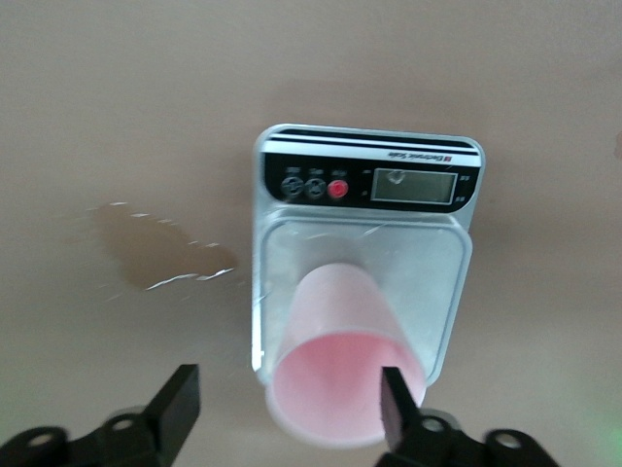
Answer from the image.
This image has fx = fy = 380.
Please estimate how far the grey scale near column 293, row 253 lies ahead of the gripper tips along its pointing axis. 9.5 cm
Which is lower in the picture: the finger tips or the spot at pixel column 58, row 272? the finger tips
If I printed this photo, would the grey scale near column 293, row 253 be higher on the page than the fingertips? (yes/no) yes
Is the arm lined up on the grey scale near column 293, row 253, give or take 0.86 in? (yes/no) no
